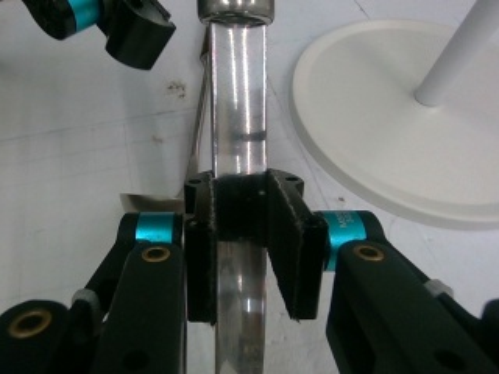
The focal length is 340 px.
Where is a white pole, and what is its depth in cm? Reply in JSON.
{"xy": [452, 55], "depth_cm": 22.2}
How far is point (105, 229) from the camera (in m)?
0.215
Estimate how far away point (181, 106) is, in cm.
27.1
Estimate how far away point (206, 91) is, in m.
0.279
